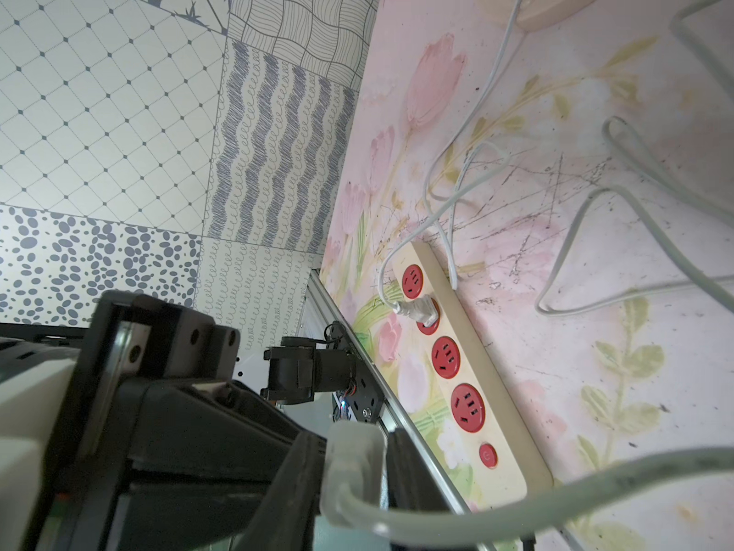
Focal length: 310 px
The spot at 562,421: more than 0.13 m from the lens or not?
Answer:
yep
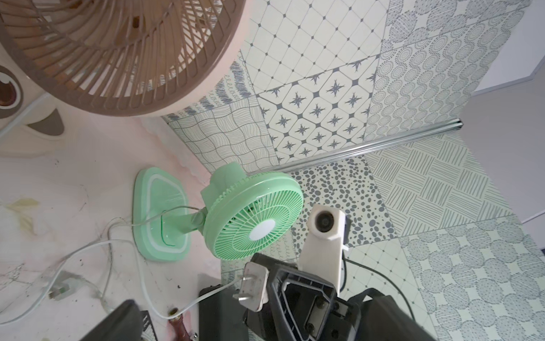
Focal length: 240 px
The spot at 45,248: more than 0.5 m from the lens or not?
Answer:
nope
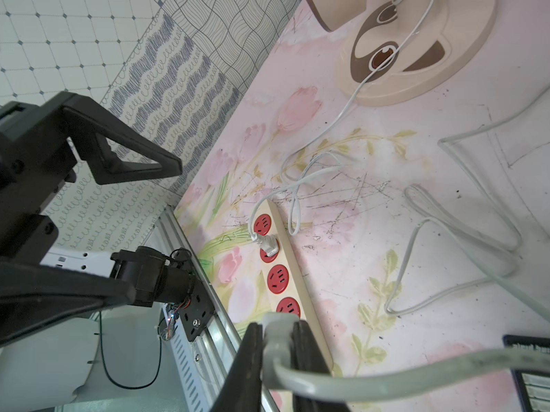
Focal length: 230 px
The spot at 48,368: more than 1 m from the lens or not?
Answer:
nope
